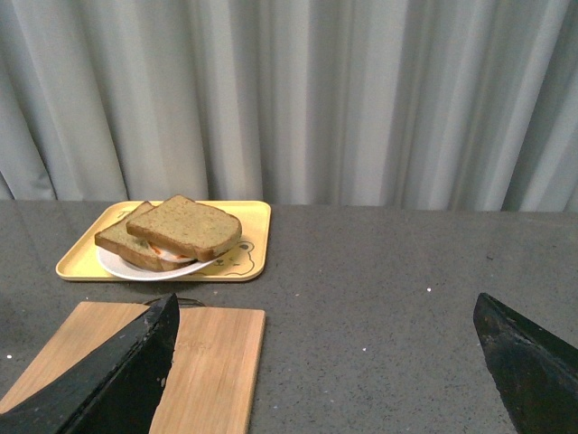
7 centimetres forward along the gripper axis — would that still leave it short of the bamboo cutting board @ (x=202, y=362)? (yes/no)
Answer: yes
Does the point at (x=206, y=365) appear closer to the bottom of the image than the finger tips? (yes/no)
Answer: Yes.
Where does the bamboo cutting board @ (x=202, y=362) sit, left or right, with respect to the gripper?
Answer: In this image, the bamboo cutting board @ (x=202, y=362) sits on the gripper's left.
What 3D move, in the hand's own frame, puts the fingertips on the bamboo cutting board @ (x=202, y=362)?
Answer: In the gripper frame, the offset from the fingertips to the bamboo cutting board @ (x=202, y=362) is 10.0 centimetres left, 24.8 centimetres down and 17.7 centimetres forward.
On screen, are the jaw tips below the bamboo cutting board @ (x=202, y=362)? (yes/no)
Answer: No.
